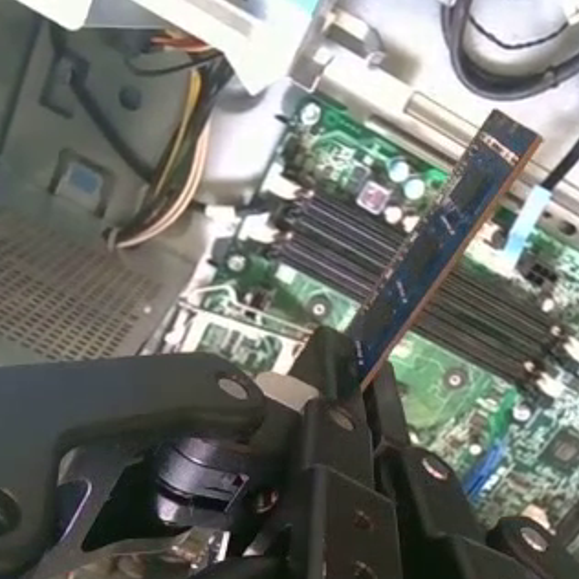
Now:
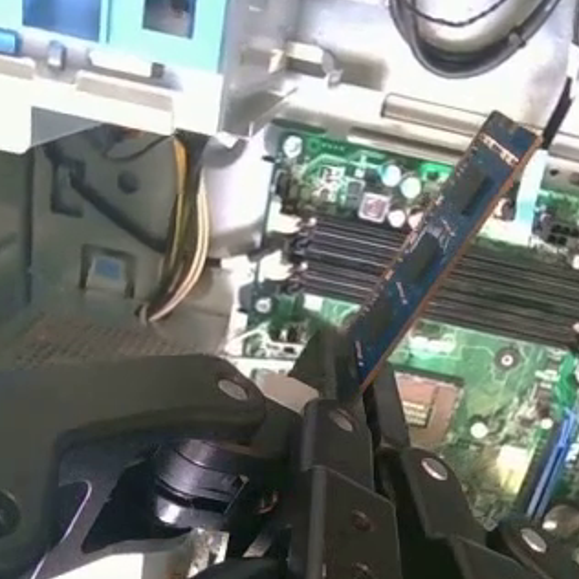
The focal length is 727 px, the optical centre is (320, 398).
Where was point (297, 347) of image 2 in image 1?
[259, 313]
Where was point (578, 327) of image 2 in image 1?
[529, 365]
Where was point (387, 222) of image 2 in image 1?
[382, 216]
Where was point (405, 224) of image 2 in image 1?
[399, 223]
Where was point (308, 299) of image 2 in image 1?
[282, 269]
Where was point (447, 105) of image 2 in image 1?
[468, 120]
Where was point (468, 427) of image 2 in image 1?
hidden
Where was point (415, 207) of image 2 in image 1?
[411, 209]
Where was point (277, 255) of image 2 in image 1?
[264, 217]
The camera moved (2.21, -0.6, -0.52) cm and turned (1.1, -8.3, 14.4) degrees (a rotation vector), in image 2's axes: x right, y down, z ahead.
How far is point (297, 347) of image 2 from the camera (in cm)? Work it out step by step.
Same point in image 1: (259, 313)
Lens distortion: small
Corrected for the turn = (259, 313) rotated by (-1.1, 8.3, -14.4) degrees = (346, 332)
Disparity in x = 346 − 297 = 49 px
Pixels from centre = 346 − 320 = 26 px
Depth = (focal length × move right − pixels from centre × move ahead) / disparity = (727 × 2.21 − 26 × (-0.52)) / 49 = (1606.67 − (-13.52)) / 49 = 1620.19 / 49 = 33.1 cm
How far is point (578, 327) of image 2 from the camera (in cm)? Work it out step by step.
Same point in image 1: (529, 365)
Lens distortion: small
Corrected for the turn = (529, 365) rotated by (-1.1, 8.3, -14.4) degrees = (633, 310)
Disparity in x = 633 − 578 = 55 px
Pixels from centre = 633 − 320 = 313 px
Depth = (focal length × move right − pixels from centre × move ahead) / disparity = (727 × 2.21 − 313 × (-0.52)) / 55 = (1606.67 − (-162.76)) / 55 = 1769.43 / 55 = 32.2 cm
